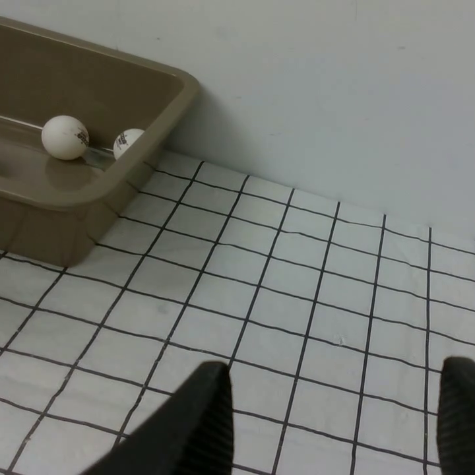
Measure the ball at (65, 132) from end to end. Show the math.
Real size ≈ 3.9 cm
Endpoints: (65, 115), (65, 159)
Apparent size = 159 - 115 = 44 px
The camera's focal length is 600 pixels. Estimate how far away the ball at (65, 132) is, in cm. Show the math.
Distance from the camera = focal length × real size / apparent size = 600 × 3.9 / 44 = 53.2 cm
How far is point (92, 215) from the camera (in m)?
0.43
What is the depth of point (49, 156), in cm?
55.2
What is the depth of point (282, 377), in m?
0.42
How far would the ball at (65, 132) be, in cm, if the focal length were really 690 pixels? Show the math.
Distance from the camera = focal length × real size / apparent size = 690 × 3.9 / 44 = 61.2 cm
